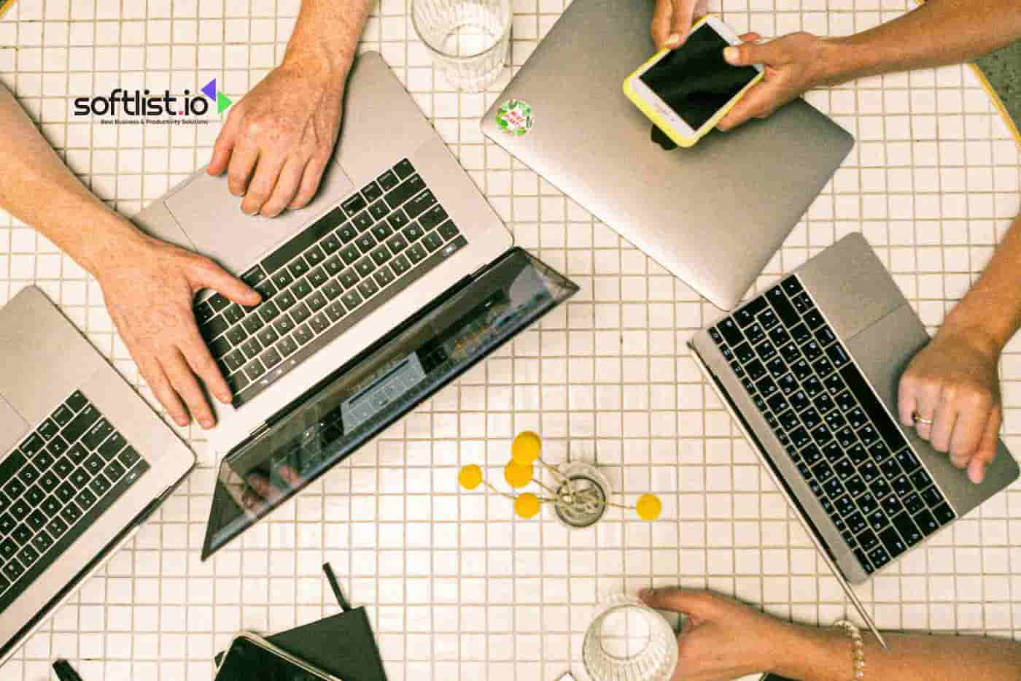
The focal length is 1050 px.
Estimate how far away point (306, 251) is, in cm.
92.2
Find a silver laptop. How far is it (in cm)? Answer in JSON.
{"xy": [349, 298], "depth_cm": 91.6}
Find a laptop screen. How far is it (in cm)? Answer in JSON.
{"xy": [380, 390], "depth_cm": 82.4}
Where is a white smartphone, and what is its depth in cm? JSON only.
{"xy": [691, 83], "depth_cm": 89.4}
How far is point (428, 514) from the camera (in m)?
0.942
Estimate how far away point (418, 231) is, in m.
0.920
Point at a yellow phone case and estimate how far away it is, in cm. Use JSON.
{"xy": [663, 121], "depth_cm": 89.6}
